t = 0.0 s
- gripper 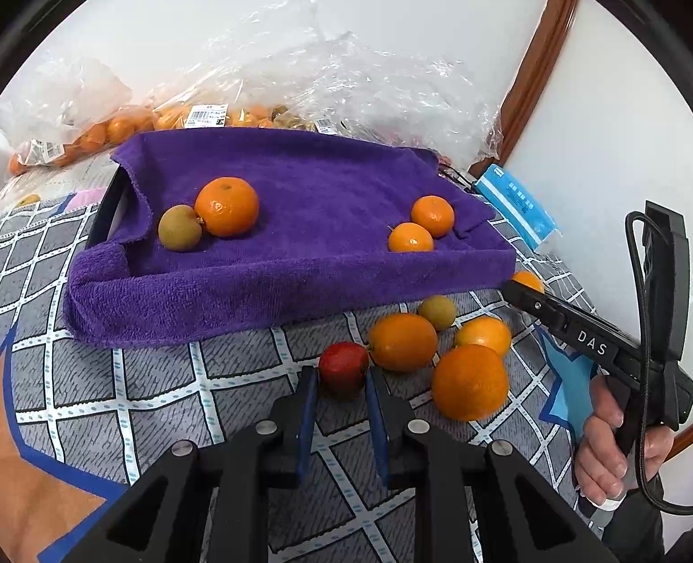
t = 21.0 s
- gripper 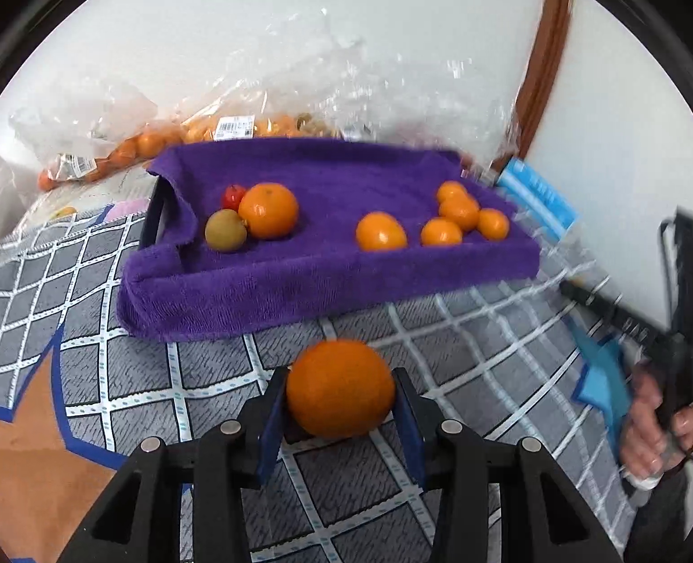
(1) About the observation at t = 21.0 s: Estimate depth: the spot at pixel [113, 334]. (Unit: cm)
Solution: 10.5 cm
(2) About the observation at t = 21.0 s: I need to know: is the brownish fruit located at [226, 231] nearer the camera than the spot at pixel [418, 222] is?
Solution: Yep
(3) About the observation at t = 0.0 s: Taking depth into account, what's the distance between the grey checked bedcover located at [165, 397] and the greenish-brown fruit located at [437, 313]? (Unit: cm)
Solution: 15.5 cm
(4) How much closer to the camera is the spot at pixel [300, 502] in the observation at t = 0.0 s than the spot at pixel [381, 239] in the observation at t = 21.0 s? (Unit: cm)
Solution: 9.7 cm
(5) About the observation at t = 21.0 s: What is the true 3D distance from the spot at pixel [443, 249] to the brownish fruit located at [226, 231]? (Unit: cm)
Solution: 13.4 cm
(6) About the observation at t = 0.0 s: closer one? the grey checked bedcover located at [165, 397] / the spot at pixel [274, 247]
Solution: The grey checked bedcover located at [165, 397]
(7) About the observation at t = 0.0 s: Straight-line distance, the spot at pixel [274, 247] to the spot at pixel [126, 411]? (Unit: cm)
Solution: 12.8 cm
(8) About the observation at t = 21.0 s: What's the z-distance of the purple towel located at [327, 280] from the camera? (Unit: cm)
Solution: 13.5 cm
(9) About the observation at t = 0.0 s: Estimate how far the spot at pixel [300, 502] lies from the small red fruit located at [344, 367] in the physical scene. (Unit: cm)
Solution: 6.0 cm
